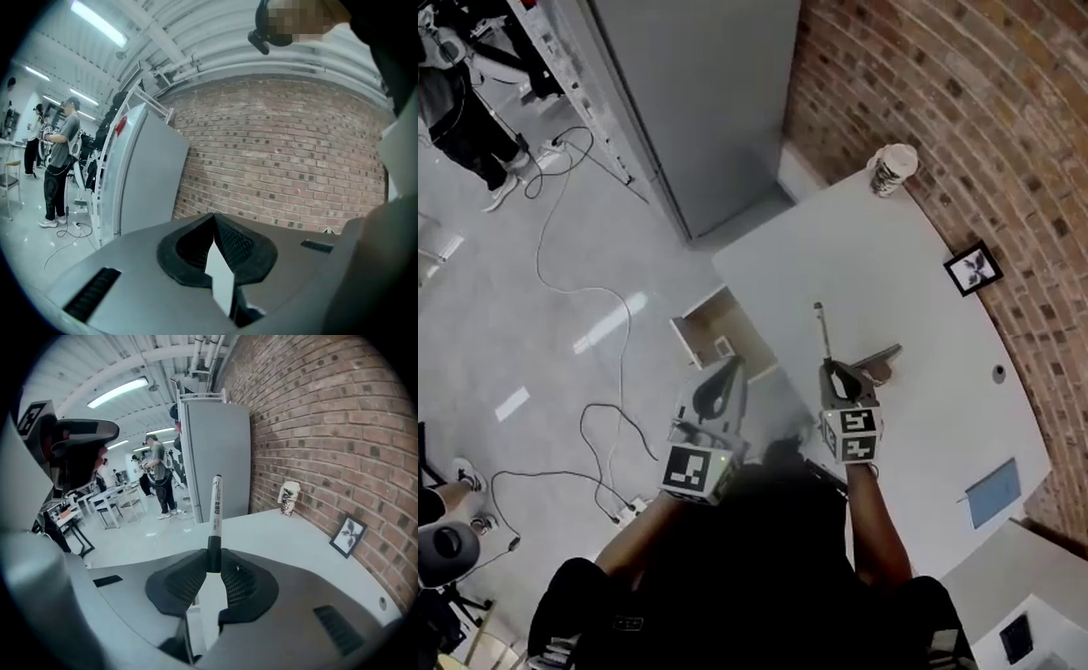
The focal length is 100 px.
Depth comparison between point (268, 457) and the pen @ (214, 510): which is farther?

point (268, 457)

How far away from the viewer does point (205, 449) sit?

67.1 centimetres

Which of the two, point (300, 468) or point (148, 424), is further from the camera?

point (148, 424)

How much distance separates the camera from point (130, 513)?

218.1 centimetres

What's the as-the-crow-flies distance from the pen @ (214, 510) to point (205, 449)?

67.3 centimetres

Roughly how far is point (249, 454) from point (300, 468) in the actual scene?

43.6 centimetres

Of point (249, 454) and point (277, 490), which has the smaller depth?

point (277, 490)

